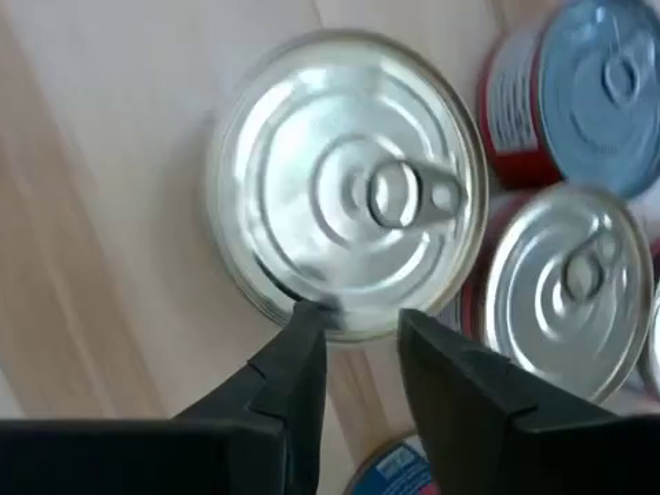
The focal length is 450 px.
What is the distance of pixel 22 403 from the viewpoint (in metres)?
0.128

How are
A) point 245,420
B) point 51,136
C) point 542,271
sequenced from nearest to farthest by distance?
point 245,420, point 51,136, point 542,271

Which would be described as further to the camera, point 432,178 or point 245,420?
point 432,178

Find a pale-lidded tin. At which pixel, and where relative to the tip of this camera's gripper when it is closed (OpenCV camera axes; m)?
[348, 179], offset (-0.004, -0.038, 0.017)

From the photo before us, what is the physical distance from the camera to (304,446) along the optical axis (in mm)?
71

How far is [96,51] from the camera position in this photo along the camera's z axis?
130 millimetres

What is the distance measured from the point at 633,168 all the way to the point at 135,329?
0.641 ft

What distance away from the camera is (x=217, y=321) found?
0.150m

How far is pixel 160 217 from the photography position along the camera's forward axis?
140 mm

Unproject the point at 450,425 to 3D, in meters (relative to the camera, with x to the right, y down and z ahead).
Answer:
(0.020, 0.030, 0.076)

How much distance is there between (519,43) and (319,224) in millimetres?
117

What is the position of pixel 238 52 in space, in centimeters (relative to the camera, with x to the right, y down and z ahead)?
(-3.0, -6.5, 14.8)

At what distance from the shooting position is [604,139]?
172 millimetres

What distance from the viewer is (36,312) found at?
128mm

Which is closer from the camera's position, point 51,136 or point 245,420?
point 245,420

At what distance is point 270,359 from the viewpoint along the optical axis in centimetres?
7.7

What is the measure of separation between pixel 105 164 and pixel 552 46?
0.519ft

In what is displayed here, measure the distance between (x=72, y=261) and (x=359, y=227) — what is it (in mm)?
86
